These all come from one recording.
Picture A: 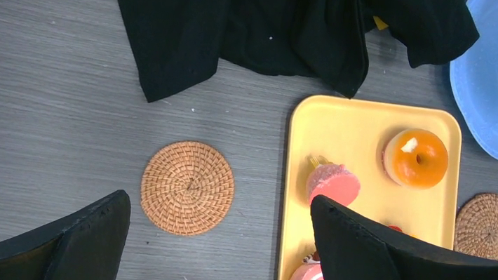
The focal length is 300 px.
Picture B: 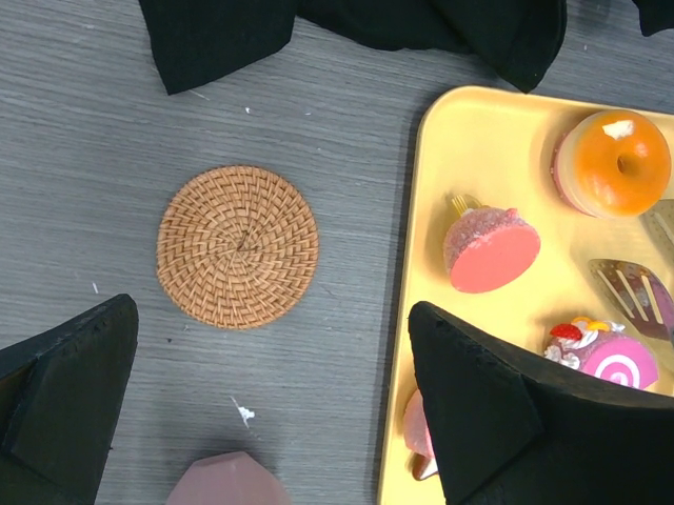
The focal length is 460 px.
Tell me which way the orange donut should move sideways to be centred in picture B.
left
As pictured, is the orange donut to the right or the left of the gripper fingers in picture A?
right
